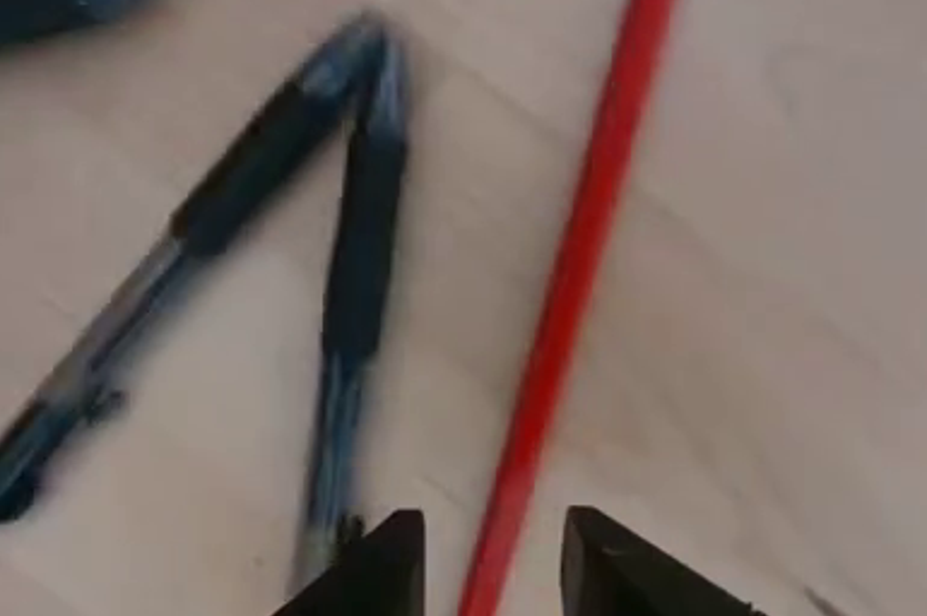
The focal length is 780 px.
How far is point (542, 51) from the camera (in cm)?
13.6
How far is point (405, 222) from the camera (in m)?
0.147
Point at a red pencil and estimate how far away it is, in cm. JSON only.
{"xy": [620, 121], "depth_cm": 13.5}
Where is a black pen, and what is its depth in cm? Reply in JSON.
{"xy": [379, 138], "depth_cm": 13.9}
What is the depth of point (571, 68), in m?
0.136
